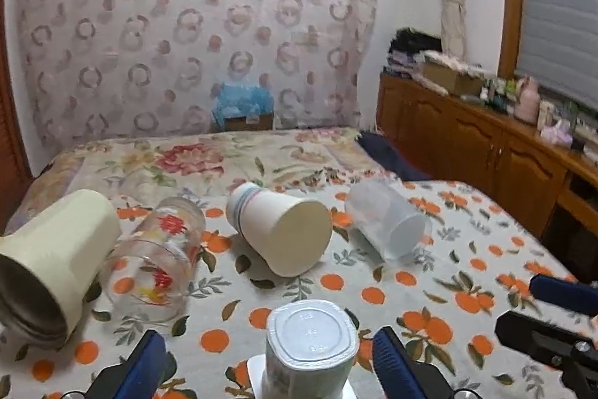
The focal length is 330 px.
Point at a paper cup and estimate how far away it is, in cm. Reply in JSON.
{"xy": [281, 228], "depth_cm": 25.5}
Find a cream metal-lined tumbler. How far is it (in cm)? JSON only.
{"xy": [49, 263], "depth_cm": 18.5}
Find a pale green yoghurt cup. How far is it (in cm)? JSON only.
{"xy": [310, 359], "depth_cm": 15.2}
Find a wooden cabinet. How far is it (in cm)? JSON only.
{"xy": [511, 155], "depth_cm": 114.1}
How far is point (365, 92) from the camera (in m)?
2.109
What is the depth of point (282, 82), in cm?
195.9
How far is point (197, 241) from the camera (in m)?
0.278
